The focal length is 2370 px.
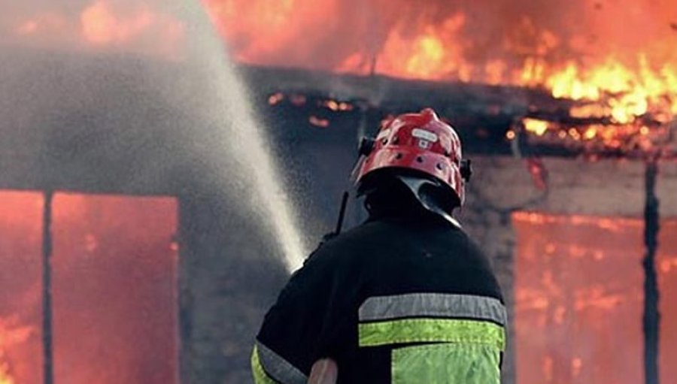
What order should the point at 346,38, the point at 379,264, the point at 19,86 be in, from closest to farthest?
the point at 379,264 → the point at 19,86 → the point at 346,38

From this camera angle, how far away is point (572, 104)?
546 inches

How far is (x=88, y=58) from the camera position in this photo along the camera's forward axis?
11.2 m

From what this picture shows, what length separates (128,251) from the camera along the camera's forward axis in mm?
11570

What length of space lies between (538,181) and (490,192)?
40 cm

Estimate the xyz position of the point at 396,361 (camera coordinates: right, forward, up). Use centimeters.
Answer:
(14, 585, -42)

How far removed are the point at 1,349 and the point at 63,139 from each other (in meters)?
1.02

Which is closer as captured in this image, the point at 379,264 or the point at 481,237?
the point at 379,264

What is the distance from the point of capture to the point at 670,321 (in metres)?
14.4

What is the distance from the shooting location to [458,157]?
653cm

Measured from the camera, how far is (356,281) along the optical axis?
587 cm

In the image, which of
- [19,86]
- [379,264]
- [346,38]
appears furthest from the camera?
[346,38]

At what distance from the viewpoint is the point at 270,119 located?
39.6 feet

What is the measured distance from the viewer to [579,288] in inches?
563

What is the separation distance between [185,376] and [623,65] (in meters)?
4.11

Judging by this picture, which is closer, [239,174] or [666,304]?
[239,174]

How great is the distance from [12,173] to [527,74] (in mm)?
4001

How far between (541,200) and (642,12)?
168 centimetres

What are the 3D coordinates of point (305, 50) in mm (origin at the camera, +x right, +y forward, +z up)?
(-175, 12695, 758)

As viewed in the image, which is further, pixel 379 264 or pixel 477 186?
pixel 477 186

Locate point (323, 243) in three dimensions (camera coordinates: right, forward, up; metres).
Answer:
(-0.04, 6.22, -0.13)

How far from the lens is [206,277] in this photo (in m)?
12.0

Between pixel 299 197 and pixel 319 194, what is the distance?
0.20 m
